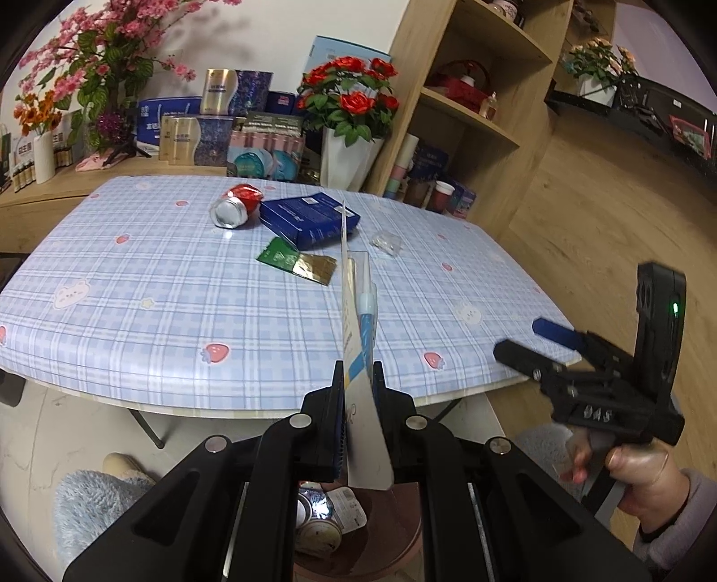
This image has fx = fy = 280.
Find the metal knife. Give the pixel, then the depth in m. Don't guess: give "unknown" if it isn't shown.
unknown

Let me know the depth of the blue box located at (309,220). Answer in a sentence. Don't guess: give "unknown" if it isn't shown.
The distance from the camera to the blue box located at (309,220) comes out to 0.437 metres.

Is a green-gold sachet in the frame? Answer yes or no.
Yes.

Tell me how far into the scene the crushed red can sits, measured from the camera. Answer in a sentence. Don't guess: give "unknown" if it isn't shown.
Measured from the camera, the crushed red can is 0.392 metres away.

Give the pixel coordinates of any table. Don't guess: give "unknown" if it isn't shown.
(134,250)

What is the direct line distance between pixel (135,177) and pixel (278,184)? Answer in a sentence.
The real-world distance between pixel (135,177) and pixel (278,184) is approximately 0.407 metres.

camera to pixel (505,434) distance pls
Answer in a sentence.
The camera is separated from pixel (505,434) by 0.834 metres.

